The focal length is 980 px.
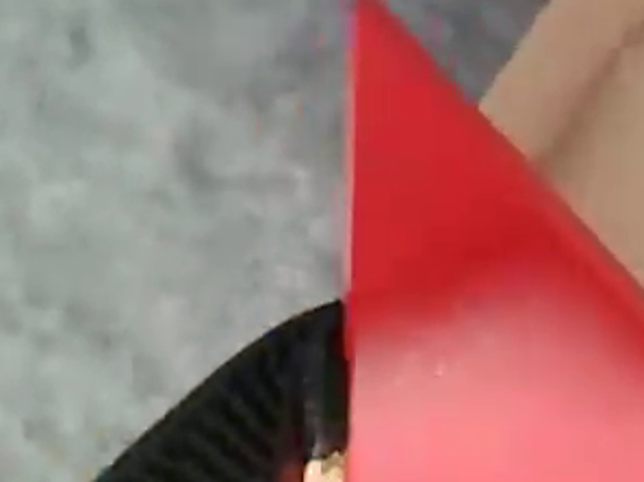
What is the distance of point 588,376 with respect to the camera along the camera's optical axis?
100mm

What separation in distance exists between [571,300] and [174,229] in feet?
0.265

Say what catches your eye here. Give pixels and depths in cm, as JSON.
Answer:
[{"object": "red triangle", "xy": [504, 361], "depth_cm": 10.2}]

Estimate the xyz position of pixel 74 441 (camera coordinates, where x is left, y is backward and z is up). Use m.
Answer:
(0.045, -0.194, -0.037)

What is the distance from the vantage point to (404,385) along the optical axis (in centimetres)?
10.6

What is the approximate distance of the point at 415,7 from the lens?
5.06 inches

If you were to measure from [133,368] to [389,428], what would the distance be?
0.081 metres

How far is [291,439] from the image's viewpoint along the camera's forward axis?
0.108 m

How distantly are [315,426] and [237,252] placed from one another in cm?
5.2

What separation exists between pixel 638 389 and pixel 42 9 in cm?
10.7

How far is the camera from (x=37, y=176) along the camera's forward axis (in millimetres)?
171

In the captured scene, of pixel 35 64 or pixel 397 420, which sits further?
pixel 35 64

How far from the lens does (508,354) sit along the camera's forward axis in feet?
0.335

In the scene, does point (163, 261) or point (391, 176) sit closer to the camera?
point (391, 176)

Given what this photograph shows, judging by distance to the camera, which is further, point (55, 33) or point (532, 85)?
point (55, 33)

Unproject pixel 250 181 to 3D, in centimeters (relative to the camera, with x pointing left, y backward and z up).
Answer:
(1.1, -15.2, 0.9)

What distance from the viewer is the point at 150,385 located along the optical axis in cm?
17.9

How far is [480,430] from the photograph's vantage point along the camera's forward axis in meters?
0.106
